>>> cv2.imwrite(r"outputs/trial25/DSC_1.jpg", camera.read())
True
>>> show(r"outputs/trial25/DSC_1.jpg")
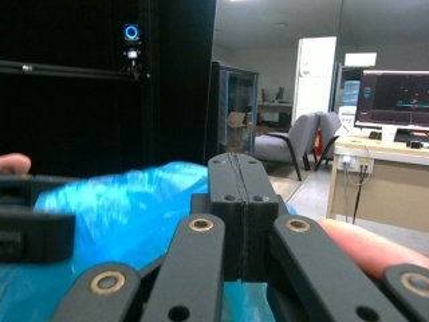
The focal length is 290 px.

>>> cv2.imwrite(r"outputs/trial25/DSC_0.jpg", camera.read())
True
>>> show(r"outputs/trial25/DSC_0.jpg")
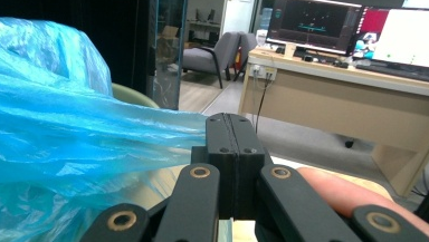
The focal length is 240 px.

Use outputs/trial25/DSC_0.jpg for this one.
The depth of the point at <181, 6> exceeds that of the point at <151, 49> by 0.34 metres.
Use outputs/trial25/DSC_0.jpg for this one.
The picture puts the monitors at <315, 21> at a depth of 1.81 metres.
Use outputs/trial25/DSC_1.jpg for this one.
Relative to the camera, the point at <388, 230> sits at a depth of 2.27 metres.
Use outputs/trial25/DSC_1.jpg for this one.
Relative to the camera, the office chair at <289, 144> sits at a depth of 3.37 metres.
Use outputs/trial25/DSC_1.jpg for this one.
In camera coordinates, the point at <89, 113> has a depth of 1.34 metres.
